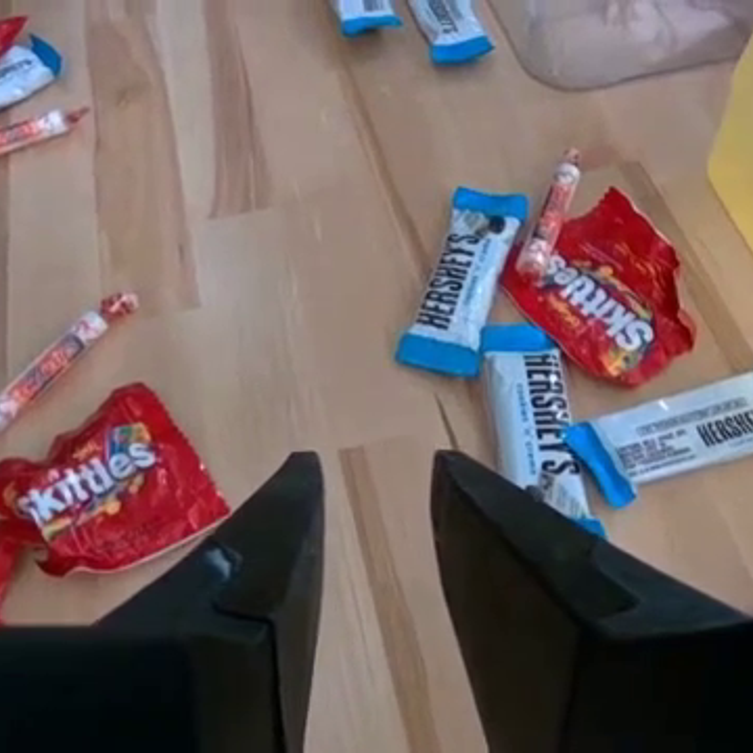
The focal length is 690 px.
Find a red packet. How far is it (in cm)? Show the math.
Location: (116, 498)
Opposite edges: (43, 532), (189, 442)
Apparent size = sqrt((189 - 43)^2 + (532 - 442)^2) = 172 px
Real size: about 6.1 cm
Depth = focal length * real size / apparent size = 690 * 6.1 / 172 = 24.5 cm
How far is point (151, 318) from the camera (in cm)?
30.1
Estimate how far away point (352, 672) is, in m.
0.23
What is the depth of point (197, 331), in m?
0.30
